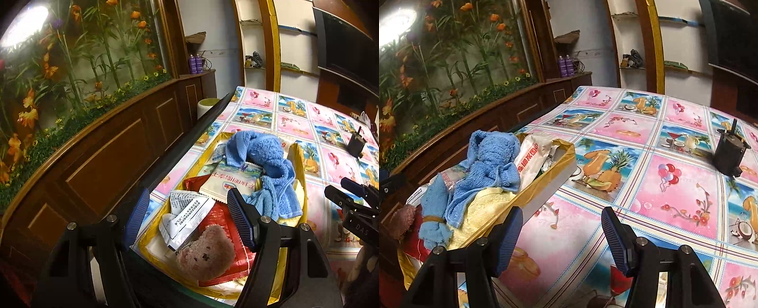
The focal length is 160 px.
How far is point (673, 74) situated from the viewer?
109.9 centimetres

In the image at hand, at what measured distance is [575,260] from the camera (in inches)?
5.28

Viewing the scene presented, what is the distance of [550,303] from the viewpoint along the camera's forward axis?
9.7cm

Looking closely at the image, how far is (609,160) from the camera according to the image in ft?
0.85

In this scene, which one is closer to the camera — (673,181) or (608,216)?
(608,216)

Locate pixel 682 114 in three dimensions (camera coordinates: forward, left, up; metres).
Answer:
(0.361, -0.315, 0.116)

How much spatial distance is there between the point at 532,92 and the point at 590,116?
98.1 centimetres

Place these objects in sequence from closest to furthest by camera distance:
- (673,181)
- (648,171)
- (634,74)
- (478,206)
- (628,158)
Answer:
1. (478,206)
2. (673,181)
3. (648,171)
4. (628,158)
5. (634,74)

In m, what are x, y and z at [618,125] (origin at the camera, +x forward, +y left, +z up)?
(0.359, -0.116, 0.067)

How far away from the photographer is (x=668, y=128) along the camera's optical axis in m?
0.32

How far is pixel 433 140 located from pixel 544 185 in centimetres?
91.0

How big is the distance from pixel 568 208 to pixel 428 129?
100.6 cm

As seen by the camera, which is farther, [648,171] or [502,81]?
[502,81]

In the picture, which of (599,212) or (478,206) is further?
(599,212)

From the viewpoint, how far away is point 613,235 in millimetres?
82

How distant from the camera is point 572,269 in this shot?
12.7 centimetres

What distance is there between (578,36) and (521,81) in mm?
850

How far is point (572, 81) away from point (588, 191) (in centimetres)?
139.8

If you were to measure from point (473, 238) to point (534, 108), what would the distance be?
1299mm

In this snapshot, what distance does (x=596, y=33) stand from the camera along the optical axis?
1305 mm

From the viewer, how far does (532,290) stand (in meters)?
0.11

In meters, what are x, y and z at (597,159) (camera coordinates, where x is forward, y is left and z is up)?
(0.264, -0.047, -0.009)

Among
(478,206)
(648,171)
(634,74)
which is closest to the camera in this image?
(478,206)
